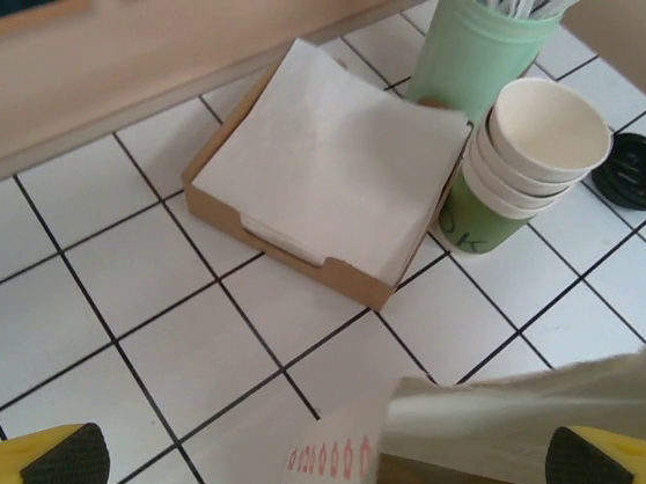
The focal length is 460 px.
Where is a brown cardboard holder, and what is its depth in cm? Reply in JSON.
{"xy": [337, 275], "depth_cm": 39.1}
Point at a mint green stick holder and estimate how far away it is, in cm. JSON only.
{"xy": [478, 49], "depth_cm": 40.1}
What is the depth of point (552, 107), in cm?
34.0
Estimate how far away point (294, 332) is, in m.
0.401
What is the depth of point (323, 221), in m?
0.400
